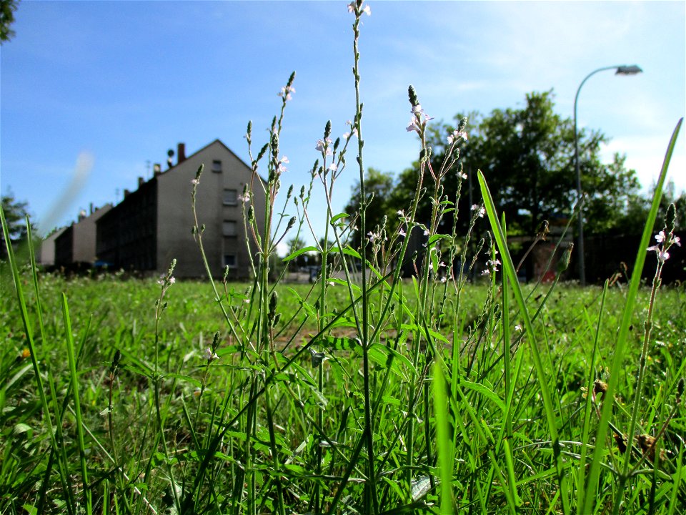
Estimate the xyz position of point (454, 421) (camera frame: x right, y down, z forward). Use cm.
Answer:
(28, 42, 117)

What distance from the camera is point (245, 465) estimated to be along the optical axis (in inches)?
42.9

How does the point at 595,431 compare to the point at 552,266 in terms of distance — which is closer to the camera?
the point at 595,431

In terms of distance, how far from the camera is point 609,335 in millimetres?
3395

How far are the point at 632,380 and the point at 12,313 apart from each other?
414 cm

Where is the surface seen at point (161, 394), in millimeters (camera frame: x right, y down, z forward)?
(-996, 752, 2549)

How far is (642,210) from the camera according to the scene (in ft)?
153

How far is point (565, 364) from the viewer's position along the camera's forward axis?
7.91 ft

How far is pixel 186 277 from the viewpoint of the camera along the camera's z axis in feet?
121

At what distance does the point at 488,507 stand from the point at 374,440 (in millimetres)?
333

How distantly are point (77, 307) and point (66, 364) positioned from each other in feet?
9.63

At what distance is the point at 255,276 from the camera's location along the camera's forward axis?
1135 mm

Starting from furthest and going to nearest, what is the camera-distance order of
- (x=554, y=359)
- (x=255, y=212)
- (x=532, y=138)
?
(x=532, y=138) > (x=554, y=359) > (x=255, y=212)

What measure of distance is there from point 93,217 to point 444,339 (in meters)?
65.2

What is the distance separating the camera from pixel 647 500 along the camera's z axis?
3.72ft

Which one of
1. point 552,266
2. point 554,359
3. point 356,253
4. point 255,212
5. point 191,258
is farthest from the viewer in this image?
point 191,258

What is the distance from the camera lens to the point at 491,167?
3200cm

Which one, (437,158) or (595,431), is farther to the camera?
(437,158)

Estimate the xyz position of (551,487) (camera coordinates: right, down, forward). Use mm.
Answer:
(639, 705, 1423)

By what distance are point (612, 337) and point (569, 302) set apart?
317 centimetres

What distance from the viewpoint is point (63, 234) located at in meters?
1.29

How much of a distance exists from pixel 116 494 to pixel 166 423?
0.96 metres

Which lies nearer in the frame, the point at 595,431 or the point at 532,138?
the point at 595,431
